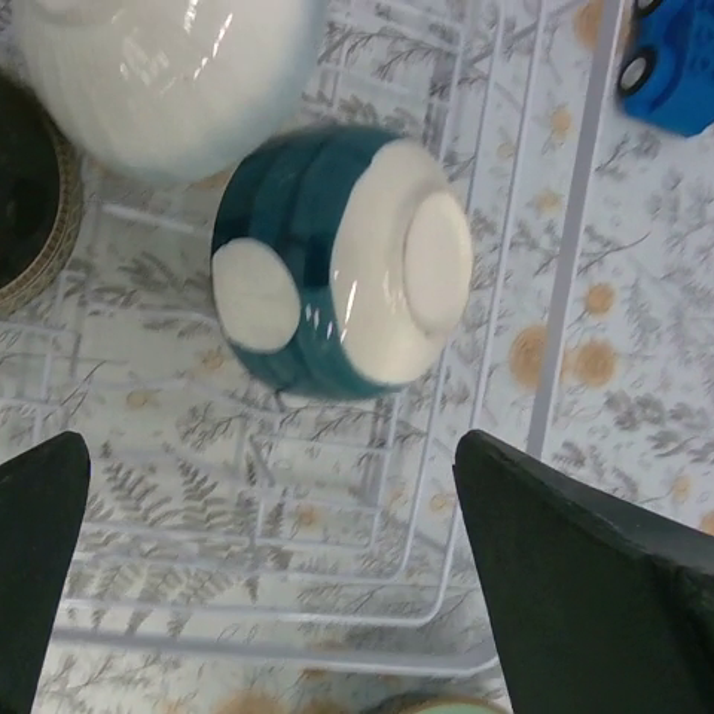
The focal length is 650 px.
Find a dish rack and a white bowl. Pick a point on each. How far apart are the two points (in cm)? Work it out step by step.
Dish rack: at (274, 549), depth ≈ 34.1 cm
White bowl: at (168, 78), depth ≈ 20.7 cm
Offset in the image plane ≈ 19.4 cm
Depth offset = 34.1 - 20.7 = 13.4 cm
Distance = √(offset in the image plane² + depth offset²) = √(19.4² + 13.4²) = 23.6 cm
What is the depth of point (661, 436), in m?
0.404
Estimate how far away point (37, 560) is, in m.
0.118
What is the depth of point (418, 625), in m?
0.366
